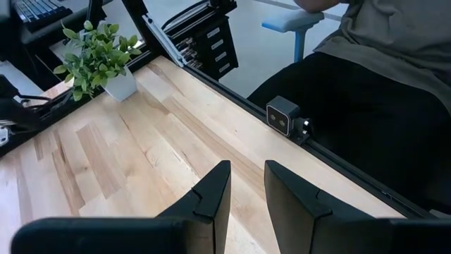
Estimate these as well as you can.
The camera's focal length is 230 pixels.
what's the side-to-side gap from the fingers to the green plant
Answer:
10.6 inches left.
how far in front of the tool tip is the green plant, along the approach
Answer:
13.8 inches.
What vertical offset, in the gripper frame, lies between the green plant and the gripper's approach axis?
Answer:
0.7 inches up.
